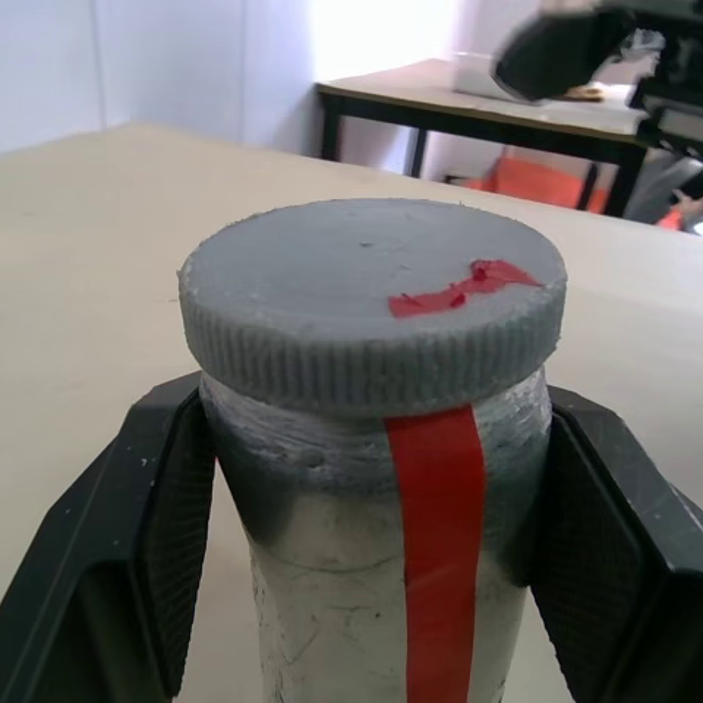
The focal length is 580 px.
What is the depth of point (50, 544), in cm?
6.2
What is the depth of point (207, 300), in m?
0.07
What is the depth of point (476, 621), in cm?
7.6
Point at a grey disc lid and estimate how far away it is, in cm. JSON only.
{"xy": [290, 321], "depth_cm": 6.1}
